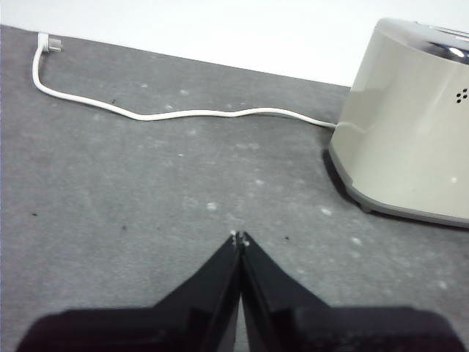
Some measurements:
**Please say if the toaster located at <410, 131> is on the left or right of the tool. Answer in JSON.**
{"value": "right"}

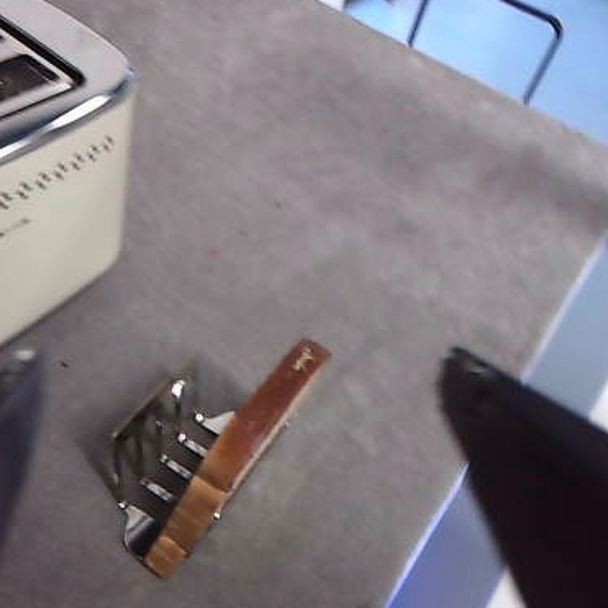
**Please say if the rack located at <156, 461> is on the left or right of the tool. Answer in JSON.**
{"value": "left"}

